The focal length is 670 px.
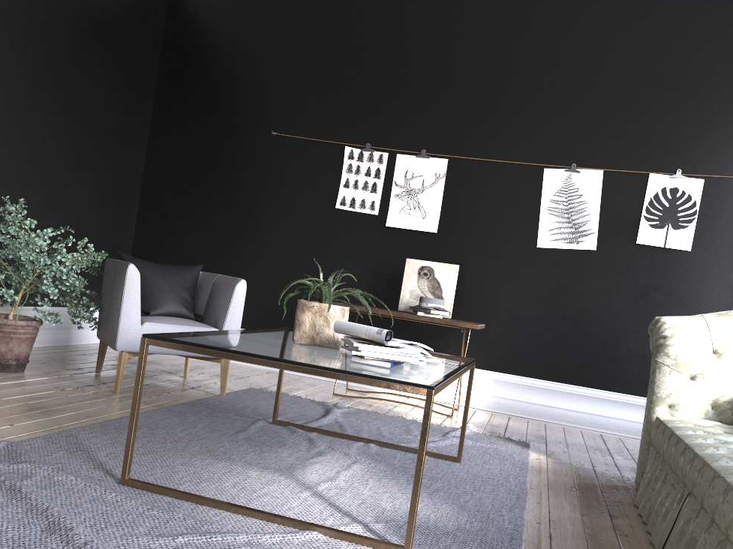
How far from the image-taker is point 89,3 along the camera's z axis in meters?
5.52

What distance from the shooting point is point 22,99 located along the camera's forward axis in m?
4.96

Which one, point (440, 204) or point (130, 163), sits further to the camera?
point (130, 163)

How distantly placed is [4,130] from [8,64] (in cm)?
47

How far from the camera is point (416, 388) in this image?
2.16 metres

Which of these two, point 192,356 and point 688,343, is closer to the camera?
point 688,343

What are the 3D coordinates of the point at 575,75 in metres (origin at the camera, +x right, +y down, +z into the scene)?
(1.72, -1.64, 5.53)

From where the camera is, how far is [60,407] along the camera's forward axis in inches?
137

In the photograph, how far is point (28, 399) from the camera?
356 centimetres

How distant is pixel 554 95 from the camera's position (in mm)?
5568

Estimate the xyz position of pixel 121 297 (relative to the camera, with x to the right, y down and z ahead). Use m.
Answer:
(-1.49, 0.14, 4.03)

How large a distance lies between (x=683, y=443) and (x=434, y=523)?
1099 mm

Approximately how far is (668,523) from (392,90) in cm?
435

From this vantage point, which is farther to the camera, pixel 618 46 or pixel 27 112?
pixel 618 46

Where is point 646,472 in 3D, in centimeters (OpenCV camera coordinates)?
(138, 98, 327)

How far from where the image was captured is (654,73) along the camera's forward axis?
5.38 metres

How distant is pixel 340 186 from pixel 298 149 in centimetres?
54

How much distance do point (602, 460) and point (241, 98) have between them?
174 inches

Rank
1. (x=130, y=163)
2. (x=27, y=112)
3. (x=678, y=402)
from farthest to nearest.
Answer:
(x=130, y=163) > (x=27, y=112) > (x=678, y=402)

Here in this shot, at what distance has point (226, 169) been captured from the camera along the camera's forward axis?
6290 millimetres

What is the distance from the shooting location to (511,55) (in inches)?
224

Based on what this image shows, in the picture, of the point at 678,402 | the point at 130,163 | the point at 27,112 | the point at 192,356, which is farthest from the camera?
the point at 130,163

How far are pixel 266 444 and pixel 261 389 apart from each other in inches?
64.5
